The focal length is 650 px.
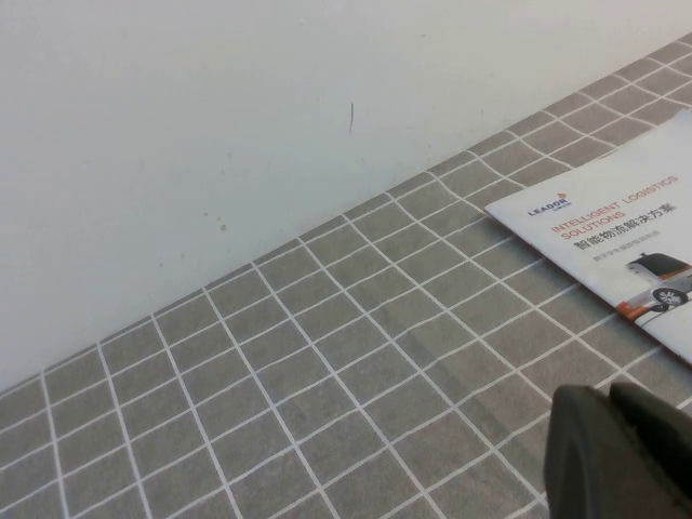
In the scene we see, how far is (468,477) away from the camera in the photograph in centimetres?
37.5

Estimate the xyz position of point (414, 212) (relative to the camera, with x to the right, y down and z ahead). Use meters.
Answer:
(0.068, -0.052, 0.610)

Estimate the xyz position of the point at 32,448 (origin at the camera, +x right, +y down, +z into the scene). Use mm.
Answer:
(-227, 132, 483)

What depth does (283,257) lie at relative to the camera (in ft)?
1.970

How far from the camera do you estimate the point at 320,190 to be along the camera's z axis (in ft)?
2.019

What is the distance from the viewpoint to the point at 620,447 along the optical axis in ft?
0.288

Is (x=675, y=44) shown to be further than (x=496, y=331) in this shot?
Yes

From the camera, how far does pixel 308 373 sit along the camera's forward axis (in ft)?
1.553

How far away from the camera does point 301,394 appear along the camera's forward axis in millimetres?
459

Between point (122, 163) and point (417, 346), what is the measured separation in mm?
265

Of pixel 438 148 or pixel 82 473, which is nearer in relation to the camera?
pixel 82 473

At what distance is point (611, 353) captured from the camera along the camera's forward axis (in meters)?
0.421

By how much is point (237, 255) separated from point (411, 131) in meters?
0.207

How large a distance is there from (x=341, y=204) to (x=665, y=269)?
293mm

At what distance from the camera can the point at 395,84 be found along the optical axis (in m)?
0.601

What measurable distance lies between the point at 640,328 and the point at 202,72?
1.194 feet

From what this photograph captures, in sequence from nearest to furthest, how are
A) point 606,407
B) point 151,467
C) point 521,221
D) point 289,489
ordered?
point 606,407 < point 289,489 < point 151,467 < point 521,221

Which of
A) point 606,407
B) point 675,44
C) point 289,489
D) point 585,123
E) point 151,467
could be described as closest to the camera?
point 606,407

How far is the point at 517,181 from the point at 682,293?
205mm

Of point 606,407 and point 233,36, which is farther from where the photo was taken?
point 233,36

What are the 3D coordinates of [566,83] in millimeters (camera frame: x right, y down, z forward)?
(241, -198, 707)

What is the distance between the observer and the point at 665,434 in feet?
0.299
